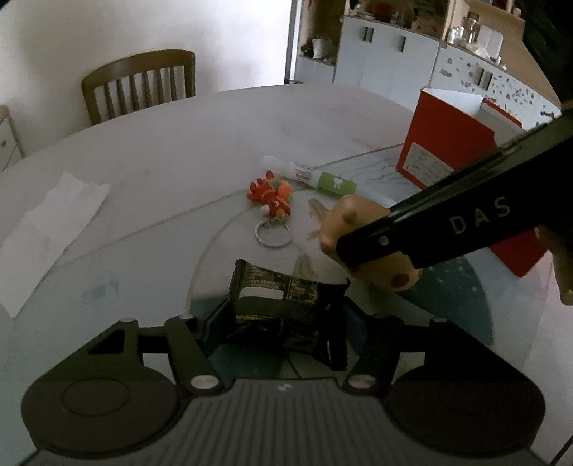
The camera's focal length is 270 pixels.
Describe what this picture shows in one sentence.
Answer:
A black gripper is over a grey table holding a shiny brown packet, a round tan object, a small orange item with a ring, a green-and-white tube and a red box, with a wooden chair and white cabinets behind.
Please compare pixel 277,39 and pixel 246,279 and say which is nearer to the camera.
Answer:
Pixel 246,279
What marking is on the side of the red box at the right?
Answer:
a white label with print
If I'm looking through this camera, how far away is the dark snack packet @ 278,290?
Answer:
Approx. 0.138 m
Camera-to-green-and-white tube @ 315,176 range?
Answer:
Approx. 0.247 m
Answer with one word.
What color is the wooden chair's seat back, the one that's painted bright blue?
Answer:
Brown
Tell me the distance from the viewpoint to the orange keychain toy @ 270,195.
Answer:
Approx. 0.229 m
